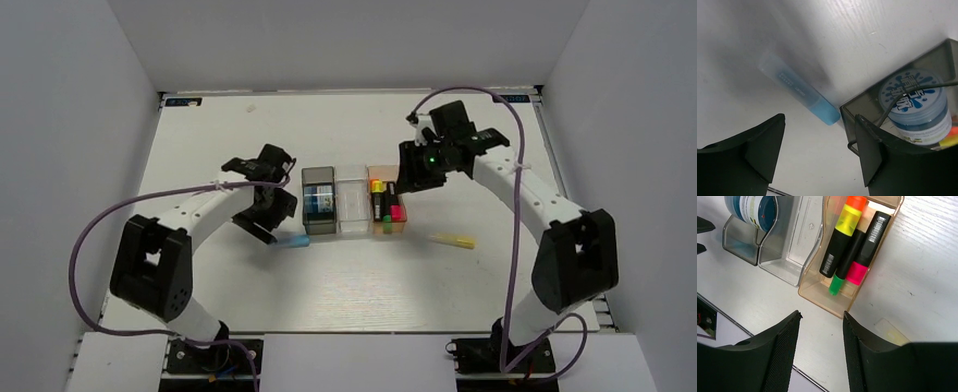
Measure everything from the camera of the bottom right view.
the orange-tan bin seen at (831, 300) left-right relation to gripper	Right
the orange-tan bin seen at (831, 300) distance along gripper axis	7.2 centimeters
